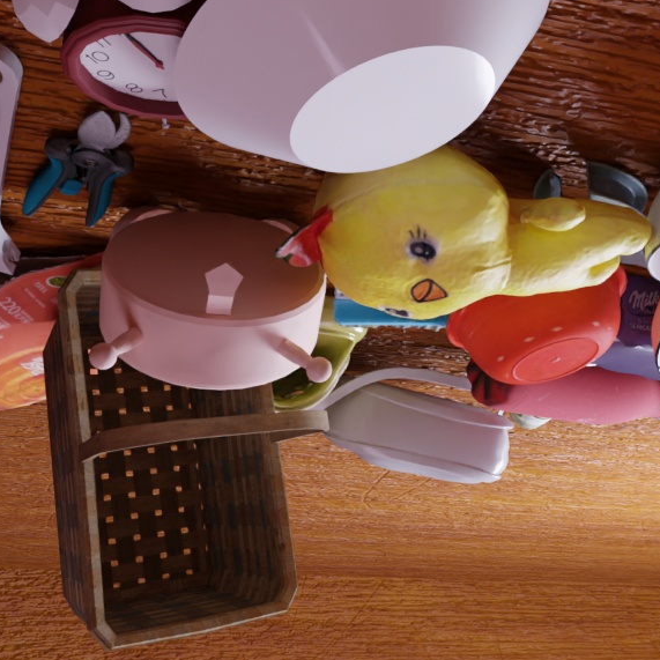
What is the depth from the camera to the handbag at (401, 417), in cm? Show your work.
Edge pixels: (314, 406), (510, 445)
Actual span parallel to the image plane ≈ 19.2 cm
Span in pixels = √((510 - 314)² + (445 - 406)²) = 200 px
Focal length ≈ 1060 px
Distance from the camera = focal length × actual span / span in pixels = 1060 × 19.2 / 200 = 101.8 cm
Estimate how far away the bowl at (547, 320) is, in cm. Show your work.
Edge pixels: (445, 329), (625, 286)
Actual span parallel to the image plane ≈ 12.6 cm
Span in pixels = √((625 - 445)² + (329 - 286)²) = 185 px
Distance from the camera = focal length × actual span / span in pixels = 1060 × 12.6 / 185 = 72.2 cm
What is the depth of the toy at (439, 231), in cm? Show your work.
Edge pixels: (325, 178), (612, 276)
Actual span parallel to the image plane ≈ 17.3 cm
Span in pixels = √((612 - 325)² + (276 - 178)²) = 303 px
Distance from the camera = focal length × actual span / span in pixels = 1060 × 17.3 / 303 = 60.5 cm
